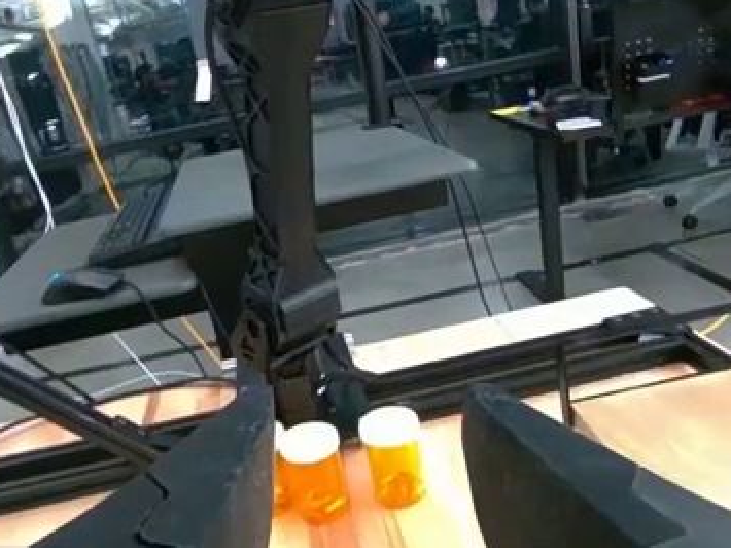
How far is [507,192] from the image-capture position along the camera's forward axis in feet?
12.215

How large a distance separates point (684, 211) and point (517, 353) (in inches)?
123.65

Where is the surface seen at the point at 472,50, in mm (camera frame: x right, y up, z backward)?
(548, 1161, -3553)

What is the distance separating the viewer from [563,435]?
0.281 feet

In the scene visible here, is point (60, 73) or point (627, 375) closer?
point (627, 375)

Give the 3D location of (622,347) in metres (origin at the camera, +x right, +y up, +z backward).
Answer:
(0.247, -0.071, -0.660)

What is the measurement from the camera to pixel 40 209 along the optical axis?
11.548 ft

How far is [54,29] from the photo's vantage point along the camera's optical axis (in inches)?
130.08

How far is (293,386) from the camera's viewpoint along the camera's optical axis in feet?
1.937

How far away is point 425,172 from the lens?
0.982 metres

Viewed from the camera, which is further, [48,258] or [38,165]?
[38,165]

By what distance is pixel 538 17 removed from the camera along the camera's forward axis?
11.577ft

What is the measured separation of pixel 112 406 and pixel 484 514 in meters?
0.708

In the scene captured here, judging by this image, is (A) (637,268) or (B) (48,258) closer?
(B) (48,258)

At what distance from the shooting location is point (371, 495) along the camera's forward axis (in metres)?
0.526

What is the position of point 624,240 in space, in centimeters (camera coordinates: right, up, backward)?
(123.5, 16.0, -329.9)

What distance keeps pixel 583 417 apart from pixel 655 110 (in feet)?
6.778

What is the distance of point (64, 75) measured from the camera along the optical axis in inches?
132.45

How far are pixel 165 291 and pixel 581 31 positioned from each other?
314.5 centimetres

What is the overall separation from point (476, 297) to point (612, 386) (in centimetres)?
234.3

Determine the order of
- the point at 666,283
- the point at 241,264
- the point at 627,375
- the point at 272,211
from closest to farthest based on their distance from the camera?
the point at 272,211 < the point at 627,375 < the point at 241,264 < the point at 666,283

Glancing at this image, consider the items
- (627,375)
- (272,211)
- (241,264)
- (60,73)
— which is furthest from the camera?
(60,73)

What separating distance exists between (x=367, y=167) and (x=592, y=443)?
3.301 feet
